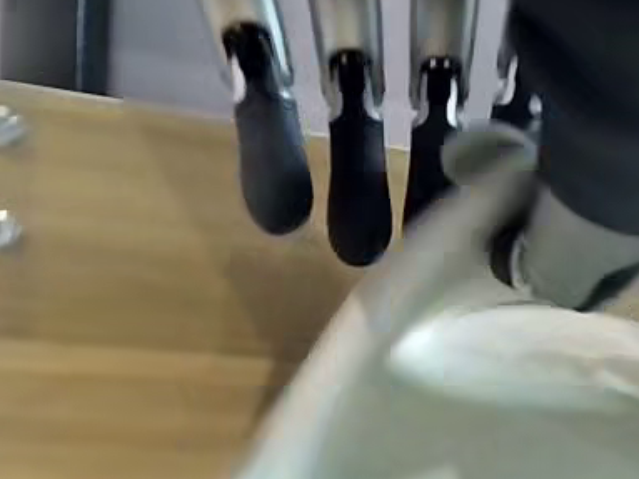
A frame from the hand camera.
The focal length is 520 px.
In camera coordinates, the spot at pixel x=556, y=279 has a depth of 9.4 centimetres.
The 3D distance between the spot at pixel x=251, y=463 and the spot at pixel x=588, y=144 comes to 10.6 centimetres.
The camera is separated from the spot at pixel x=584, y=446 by 15.0 centimetres.
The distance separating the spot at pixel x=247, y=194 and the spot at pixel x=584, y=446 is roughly 12.7 centimetres.
